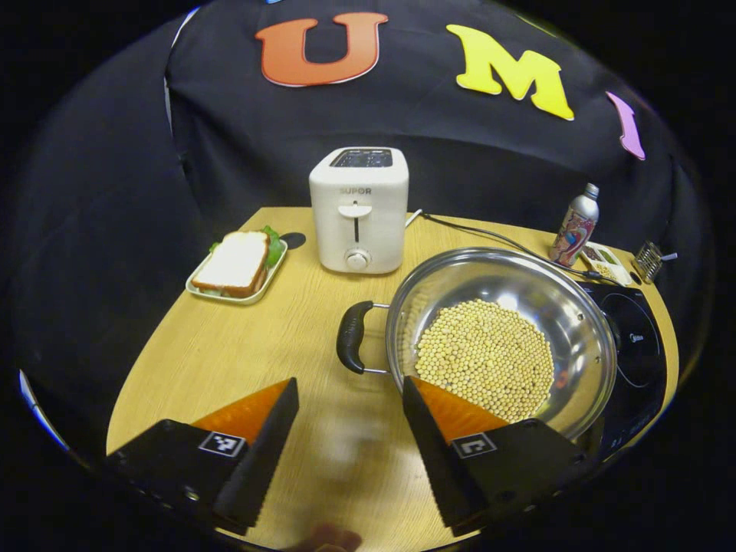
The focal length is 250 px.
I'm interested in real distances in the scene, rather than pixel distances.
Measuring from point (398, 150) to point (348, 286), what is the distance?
287 millimetres

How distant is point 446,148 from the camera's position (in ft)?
1.600

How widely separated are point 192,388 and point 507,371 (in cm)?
35.6

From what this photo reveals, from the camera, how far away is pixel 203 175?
0.500 meters

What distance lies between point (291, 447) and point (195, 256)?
0.645 metres

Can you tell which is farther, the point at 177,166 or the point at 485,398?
the point at 177,166

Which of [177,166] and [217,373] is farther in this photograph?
[177,166]

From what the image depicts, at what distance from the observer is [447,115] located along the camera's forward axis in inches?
17.10

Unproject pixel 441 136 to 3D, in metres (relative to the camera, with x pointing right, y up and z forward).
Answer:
(0.176, 0.370, 0.467)

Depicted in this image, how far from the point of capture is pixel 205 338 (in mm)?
251

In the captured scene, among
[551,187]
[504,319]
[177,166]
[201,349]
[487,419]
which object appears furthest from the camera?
[551,187]

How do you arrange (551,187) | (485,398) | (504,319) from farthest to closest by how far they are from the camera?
(551,187) > (504,319) > (485,398)

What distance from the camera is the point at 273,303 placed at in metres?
0.305

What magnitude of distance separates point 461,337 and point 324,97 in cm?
58.1

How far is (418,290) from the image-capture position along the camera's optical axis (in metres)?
0.252

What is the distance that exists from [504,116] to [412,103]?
232 mm

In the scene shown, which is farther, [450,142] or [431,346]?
[450,142]

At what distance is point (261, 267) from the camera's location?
315 millimetres

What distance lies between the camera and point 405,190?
265 mm

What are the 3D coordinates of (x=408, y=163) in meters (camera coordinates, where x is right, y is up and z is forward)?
(0.098, 0.302, 0.522)

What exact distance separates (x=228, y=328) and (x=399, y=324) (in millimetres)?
212

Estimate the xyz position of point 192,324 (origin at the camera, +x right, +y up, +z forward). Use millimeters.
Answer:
(-236, -74, 265)

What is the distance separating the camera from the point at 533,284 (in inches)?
10.73
